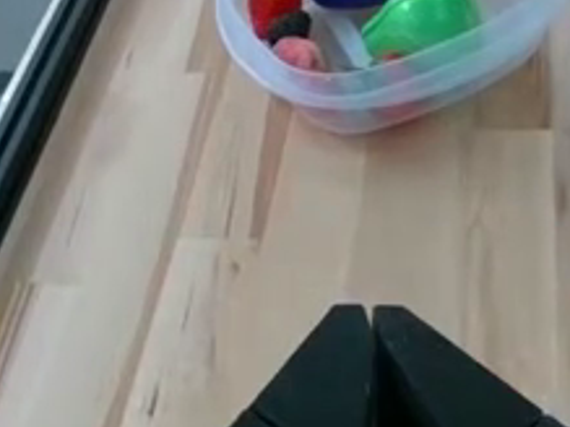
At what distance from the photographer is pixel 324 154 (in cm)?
44.0

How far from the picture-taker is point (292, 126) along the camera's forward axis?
45.7 cm

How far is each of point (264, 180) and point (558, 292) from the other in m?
0.158

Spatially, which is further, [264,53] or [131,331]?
[264,53]

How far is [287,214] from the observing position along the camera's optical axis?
1.377 feet

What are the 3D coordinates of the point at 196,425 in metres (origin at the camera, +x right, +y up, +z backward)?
(-0.037, -0.090, -0.359)

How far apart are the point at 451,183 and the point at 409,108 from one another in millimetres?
52

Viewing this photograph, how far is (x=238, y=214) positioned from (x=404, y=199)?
0.275ft

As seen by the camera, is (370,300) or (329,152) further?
(329,152)

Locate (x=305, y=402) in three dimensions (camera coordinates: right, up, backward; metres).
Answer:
(0.002, -0.017, -0.076)

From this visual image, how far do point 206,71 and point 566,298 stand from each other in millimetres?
250

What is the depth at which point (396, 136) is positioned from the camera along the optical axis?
43.7 centimetres

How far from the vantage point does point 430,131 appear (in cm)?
43.5

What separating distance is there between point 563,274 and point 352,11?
8.15 inches

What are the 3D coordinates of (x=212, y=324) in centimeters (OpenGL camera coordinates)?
(-3.3, -5.1, -38.9)

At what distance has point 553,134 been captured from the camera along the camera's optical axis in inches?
16.37

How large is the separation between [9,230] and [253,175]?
0.135 metres

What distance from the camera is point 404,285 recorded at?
1.247 feet

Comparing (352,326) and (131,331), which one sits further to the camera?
(131,331)

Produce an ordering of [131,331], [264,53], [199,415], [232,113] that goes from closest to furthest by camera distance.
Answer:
[199,415]
[131,331]
[264,53]
[232,113]

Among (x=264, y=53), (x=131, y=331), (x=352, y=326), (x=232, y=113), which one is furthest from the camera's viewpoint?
(x=232, y=113)

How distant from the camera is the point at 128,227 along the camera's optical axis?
438 mm

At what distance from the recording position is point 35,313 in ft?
1.361
